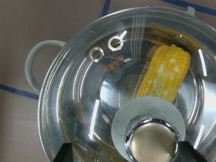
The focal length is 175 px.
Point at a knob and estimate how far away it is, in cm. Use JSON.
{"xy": [151, 144], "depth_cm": 14.0}
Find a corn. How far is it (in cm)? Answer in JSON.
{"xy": [165, 72], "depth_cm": 22.8}
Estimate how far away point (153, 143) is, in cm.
14.0
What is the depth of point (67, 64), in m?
0.20
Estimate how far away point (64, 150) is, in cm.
13.0
